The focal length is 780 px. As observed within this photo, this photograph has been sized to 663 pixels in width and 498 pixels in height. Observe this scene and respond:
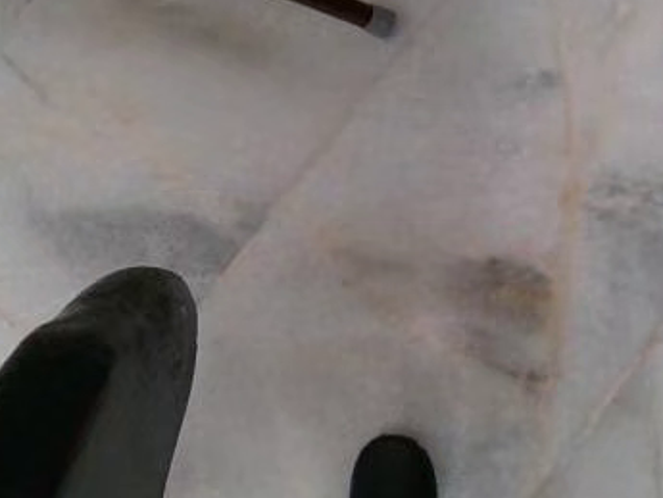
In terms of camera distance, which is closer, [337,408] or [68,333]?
[68,333]

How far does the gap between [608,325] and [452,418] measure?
14.8cm

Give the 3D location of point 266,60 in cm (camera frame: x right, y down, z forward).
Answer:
(-5.9, -17.0, 70.7)

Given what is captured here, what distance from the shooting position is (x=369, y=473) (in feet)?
2.00

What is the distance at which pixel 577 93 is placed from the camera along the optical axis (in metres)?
0.67

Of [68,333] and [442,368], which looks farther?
[442,368]

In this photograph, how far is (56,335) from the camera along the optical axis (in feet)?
0.26

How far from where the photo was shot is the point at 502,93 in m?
0.68

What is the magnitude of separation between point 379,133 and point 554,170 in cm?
15.3

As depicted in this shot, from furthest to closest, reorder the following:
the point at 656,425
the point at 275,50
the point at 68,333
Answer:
the point at 275,50, the point at 656,425, the point at 68,333

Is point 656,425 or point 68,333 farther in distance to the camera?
point 656,425

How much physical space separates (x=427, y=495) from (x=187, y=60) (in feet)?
1.42

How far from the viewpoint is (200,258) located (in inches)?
26.88

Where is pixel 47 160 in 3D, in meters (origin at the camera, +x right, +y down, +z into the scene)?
(-0.260, -0.081, 0.715)

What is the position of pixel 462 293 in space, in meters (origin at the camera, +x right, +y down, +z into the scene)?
(0.109, 0.037, 0.651)

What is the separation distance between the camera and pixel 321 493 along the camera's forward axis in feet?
2.10

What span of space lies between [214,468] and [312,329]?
0.14m

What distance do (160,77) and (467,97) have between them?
0.28m

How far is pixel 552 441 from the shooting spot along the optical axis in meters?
0.62

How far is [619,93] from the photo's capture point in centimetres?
66.5

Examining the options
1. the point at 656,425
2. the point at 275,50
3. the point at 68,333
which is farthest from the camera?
the point at 275,50

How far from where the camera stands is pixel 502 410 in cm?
63.3

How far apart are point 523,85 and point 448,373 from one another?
25.8 centimetres
